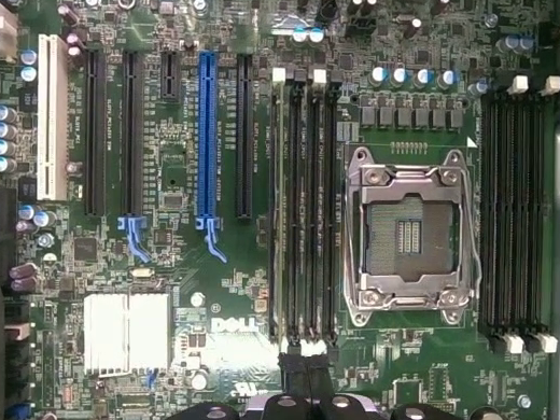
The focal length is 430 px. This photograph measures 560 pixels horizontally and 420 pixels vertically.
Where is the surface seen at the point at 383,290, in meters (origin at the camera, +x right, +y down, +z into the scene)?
(0.060, 0.046, 0.242)

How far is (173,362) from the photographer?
0.240 metres

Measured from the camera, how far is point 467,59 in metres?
0.251

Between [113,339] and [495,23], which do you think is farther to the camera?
[495,23]

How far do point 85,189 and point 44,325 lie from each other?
0.080 meters

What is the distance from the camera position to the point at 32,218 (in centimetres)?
22.8

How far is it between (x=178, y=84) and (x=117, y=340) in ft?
0.474

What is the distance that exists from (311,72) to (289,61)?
0.015 meters

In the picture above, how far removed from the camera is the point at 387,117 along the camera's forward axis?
0.242 metres

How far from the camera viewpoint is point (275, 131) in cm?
23.4

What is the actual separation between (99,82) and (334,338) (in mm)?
193

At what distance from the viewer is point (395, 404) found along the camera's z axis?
249mm

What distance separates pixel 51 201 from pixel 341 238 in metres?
0.163

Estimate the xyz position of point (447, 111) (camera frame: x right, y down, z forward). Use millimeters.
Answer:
(98, -58, 246)

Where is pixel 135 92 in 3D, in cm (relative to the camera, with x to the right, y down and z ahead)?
(-8.0, -6.5, 23.4)

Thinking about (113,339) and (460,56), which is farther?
(460,56)

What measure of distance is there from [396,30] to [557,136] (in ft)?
0.386

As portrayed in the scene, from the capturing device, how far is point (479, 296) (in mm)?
250

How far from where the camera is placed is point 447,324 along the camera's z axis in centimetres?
25.0

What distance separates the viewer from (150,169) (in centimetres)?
23.9
